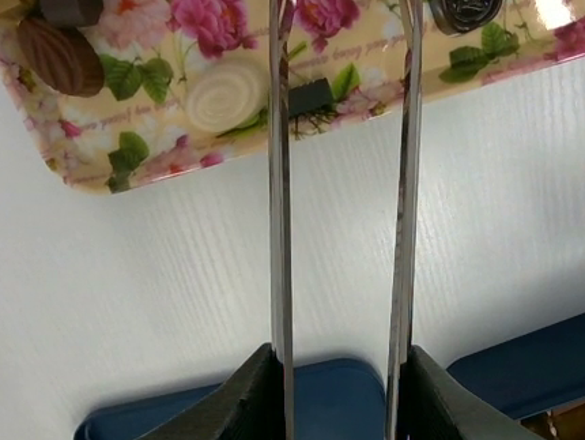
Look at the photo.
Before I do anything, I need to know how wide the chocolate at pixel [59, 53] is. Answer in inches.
The chocolate at pixel [59, 53]: about 1.0 inches.
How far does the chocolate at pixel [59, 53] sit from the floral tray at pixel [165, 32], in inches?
Looks like 1.7 inches.
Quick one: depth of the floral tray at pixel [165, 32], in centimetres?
I'd say 22.4 centimetres.
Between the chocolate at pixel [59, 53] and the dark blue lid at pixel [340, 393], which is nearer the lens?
Going with the chocolate.
